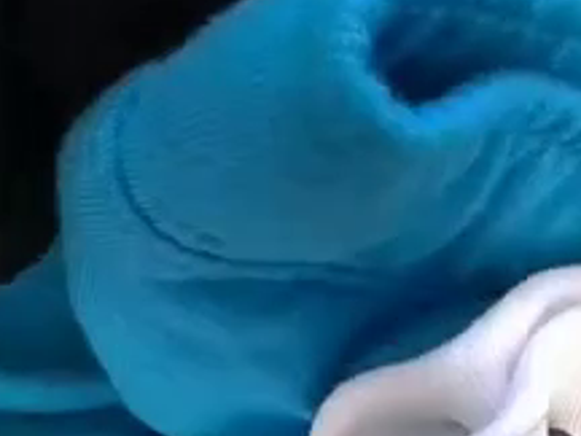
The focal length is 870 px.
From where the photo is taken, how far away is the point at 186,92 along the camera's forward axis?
10.0cm

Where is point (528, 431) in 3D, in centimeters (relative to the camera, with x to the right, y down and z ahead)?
(2.5, 2.3, 8.9)

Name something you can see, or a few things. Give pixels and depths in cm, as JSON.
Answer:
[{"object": "bright blue garment", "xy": [399, 125], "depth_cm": 8.8}, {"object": "white cloth", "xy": [463, 426], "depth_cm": 9.2}]

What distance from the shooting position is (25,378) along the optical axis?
0.484 feet

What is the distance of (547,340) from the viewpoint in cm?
9.5

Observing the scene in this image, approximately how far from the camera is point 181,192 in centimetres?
10.2

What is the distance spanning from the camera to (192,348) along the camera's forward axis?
111mm

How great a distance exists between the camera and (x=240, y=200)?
9.9 cm

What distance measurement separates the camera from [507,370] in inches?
3.66

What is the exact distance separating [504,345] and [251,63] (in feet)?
0.133

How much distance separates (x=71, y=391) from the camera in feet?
0.488

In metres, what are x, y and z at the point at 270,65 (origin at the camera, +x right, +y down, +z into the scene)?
(-0.002, -0.015, 0.093)
